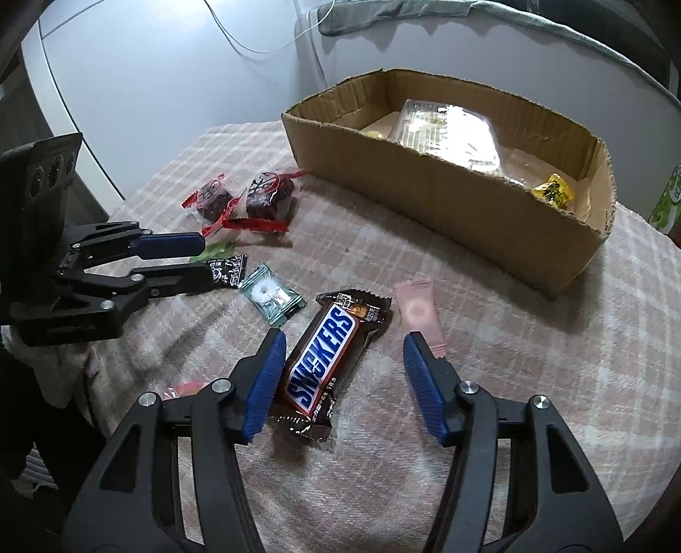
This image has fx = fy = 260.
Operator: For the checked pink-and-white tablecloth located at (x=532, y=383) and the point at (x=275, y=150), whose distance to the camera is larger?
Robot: The point at (x=275, y=150).
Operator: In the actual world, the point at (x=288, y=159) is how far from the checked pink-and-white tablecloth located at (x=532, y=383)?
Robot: 29.1 centimeters.
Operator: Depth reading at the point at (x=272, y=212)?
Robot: 18.6 centimeters.
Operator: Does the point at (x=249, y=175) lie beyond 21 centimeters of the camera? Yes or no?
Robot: Yes.
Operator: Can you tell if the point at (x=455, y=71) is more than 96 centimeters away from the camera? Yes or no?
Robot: No.
